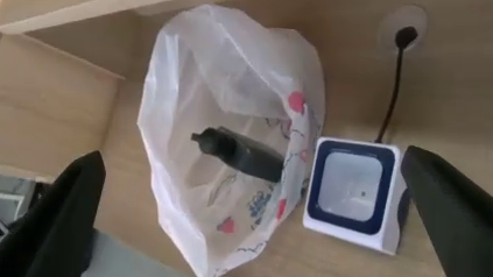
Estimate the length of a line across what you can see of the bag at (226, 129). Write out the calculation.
Real size: about 33.0 cm
Edges: (191, 268), (254, 21)
Size in the image = sqrt((254 - 191)^2 + (268 - 21)^2) = 255 px
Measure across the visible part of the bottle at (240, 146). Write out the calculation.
Real size: about 4.1 cm
Edges: (232, 166), (245, 136)
Size in the image = sqrt((245 - 232)^2 + (166 - 136)^2) = 33 px
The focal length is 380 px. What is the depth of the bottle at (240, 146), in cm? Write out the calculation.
Distance from the camera = focal length * real size / size in the image = 380 * 4.1 / 33 = 47.2 cm
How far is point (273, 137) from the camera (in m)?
0.55
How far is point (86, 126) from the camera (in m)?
0.82
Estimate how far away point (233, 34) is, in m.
0.47
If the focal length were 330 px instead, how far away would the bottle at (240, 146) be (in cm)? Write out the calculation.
Distance from the camera = focal length * real size / size in the image = 330 * 4.1 / 33 = 41.0 cm
